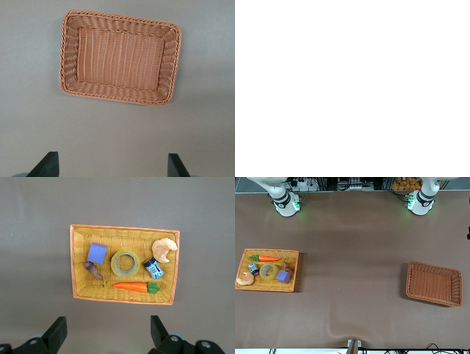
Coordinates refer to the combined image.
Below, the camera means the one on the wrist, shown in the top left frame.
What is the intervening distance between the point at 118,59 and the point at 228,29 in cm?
36.6

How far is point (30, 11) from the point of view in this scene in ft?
1.96

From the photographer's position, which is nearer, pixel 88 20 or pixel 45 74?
pixel 88 20

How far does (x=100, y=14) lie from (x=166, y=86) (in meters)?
0.29

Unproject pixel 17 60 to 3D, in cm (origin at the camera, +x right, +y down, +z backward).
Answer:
(-32.8, -9.1, -62.4)

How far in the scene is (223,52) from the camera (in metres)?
0.59

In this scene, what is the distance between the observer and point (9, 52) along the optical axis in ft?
2.04

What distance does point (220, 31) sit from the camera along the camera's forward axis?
58.3 centimetres

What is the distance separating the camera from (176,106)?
2.055ft

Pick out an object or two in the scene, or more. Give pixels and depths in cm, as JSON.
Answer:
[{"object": "brown wicker basket", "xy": [119, 17], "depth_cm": 53.2}]

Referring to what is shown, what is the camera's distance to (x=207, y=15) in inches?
22.71

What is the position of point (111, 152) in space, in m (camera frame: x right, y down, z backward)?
(-0.021, 0.228, -0.663)

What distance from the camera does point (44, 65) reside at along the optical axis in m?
0.62

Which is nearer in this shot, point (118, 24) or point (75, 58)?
point (118, 24)

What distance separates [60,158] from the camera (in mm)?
674

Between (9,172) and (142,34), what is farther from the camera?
(9,172)

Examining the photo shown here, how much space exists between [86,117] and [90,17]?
32.2 centimetres

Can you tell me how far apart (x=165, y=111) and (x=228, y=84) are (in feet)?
0.76
